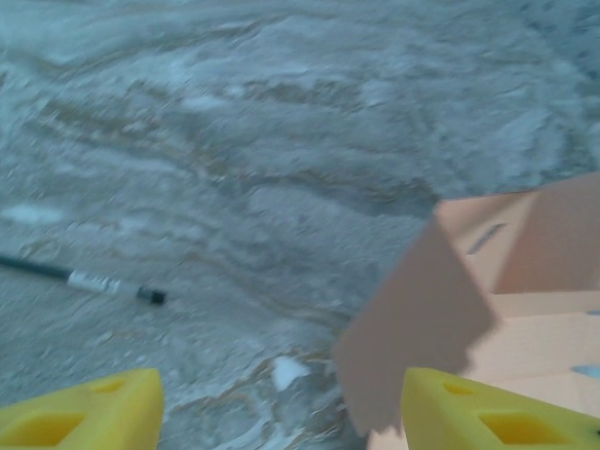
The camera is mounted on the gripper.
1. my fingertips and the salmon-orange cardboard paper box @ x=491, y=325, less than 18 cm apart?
yes
